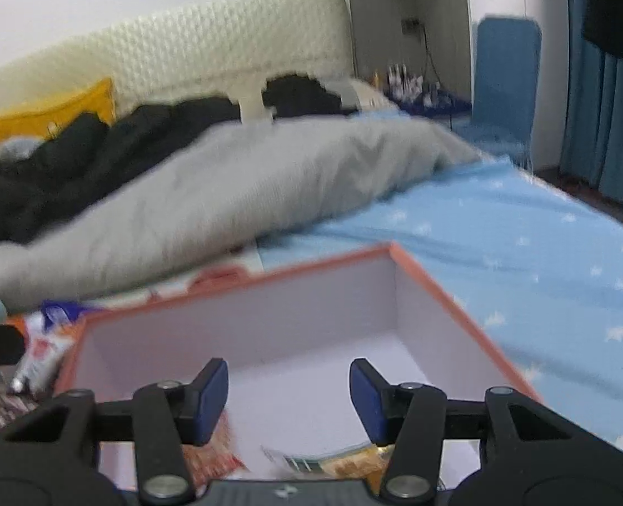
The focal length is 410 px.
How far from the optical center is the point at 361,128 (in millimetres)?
763

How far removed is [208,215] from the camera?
2.043 ft

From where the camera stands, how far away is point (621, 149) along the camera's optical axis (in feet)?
5.40

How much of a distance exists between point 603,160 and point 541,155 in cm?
37.9

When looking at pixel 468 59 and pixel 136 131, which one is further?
pixel 468 59

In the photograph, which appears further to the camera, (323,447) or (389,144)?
(389,144)

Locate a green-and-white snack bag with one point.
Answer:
[327, 462]

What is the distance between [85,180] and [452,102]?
162.8cm

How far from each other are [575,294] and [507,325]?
0.431ft

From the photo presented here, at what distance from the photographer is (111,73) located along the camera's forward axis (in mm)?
1602

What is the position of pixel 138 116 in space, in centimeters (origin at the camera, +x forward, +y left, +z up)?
(96.4, 44.4, 35.9)

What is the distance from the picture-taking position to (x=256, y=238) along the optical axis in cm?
69.2

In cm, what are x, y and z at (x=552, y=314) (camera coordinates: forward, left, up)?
(44.9, -30.2, -7.4)

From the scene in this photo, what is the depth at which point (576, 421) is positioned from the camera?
313 mm

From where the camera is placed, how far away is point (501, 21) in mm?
1383

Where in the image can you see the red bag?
[215, 459]

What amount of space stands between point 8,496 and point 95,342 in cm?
38.4

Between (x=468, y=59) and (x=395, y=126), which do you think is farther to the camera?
(x=468, y=59)

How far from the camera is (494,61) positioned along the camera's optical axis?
1501mm
